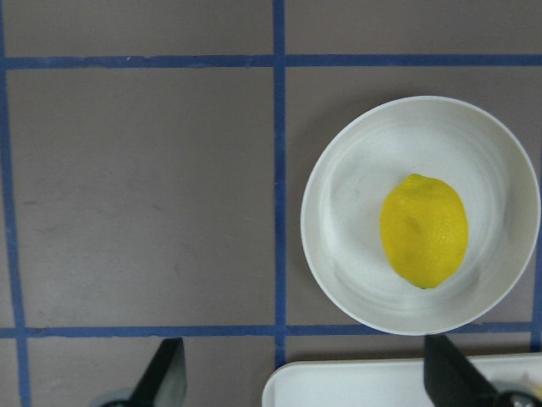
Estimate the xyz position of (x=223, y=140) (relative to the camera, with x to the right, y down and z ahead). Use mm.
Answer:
(-42, -55, 342)

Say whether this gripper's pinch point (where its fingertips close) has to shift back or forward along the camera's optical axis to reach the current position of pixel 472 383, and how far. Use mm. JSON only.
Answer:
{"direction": "back", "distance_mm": 48}

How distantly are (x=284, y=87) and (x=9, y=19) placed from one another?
23.8cm

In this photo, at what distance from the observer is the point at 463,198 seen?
347 millimetres

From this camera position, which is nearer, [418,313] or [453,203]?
[453,203]

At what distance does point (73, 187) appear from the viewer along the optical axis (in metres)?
0.346

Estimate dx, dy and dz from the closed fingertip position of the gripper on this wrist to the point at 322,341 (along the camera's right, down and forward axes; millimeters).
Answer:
(34, 70, 206)

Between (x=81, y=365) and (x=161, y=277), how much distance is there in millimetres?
115

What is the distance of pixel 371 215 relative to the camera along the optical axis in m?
0.348

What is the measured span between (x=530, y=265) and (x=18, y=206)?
1.523 ft

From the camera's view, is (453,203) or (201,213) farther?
(201,213)

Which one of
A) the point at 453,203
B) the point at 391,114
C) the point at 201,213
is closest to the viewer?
the point at 453,203

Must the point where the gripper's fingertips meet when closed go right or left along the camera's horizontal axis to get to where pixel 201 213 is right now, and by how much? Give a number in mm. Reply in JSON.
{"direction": "left", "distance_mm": 75}

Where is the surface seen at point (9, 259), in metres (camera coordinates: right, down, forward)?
(-0.237, 0.050, 0.353)

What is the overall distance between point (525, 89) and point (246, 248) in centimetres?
27.9

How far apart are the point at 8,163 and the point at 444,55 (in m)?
0.387

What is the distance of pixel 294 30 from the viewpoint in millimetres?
331

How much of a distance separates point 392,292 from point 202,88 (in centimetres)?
24.5

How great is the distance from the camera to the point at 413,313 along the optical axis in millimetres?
351

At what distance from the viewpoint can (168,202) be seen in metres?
0.348

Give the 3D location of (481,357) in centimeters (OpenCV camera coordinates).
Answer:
(19.4, 14.3, 36.4)

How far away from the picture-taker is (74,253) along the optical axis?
35.3 centimetres

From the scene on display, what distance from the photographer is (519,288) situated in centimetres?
36.1

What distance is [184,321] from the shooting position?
0.362 meters

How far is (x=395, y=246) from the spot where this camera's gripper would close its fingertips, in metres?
0.168

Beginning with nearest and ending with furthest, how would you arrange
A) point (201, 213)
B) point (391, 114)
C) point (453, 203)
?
1. point (453, 203)
2. point (391, 114)
3. point (201, 213)
